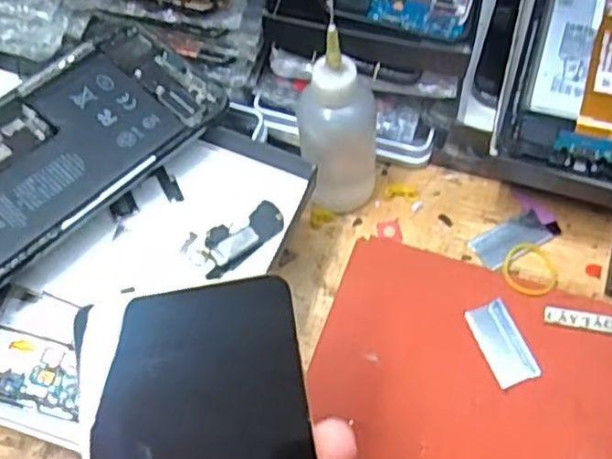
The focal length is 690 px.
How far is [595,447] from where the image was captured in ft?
0.94

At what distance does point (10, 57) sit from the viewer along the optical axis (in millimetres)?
343

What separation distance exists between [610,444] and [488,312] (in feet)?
0.25

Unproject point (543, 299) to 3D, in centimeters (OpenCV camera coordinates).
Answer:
(11.1, 3.3, 32.0)

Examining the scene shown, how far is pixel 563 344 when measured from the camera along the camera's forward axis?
1.010 feet

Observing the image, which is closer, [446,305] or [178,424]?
[178,424]

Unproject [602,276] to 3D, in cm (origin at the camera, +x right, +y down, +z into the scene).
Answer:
(14.3, 2.3, 33.1)

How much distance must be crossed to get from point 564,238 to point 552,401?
3.42 inches

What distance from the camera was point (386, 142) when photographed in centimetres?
35.8

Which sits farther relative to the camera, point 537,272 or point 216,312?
point 537,272

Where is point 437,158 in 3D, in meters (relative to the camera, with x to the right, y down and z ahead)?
(0.070, -0.038, 0.367)

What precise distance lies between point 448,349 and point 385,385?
3.4 centimetres

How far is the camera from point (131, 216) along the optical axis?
0.31 metres

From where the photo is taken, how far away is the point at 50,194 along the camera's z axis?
29.1 cm

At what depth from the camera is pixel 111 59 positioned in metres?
0.33

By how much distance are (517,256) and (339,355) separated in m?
0.10

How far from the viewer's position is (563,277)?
0.33 meters

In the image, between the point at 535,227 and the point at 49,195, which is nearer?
the point at 49,195

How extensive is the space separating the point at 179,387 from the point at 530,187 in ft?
0.73

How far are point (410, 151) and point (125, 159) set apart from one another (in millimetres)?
145

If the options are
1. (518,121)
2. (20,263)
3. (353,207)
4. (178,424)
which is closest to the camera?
(178,424)

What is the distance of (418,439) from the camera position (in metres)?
0.29

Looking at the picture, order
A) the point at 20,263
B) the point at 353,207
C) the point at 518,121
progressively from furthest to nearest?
the point at 353,207
the point at 518,121
the point at 20,263
